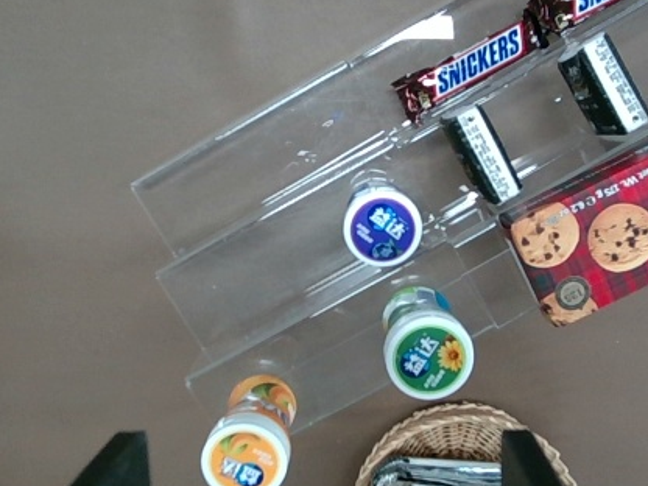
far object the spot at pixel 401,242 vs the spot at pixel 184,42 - the spot at pixel 184,42
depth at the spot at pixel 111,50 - 0.56 meters
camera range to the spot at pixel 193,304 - 0.60 meters
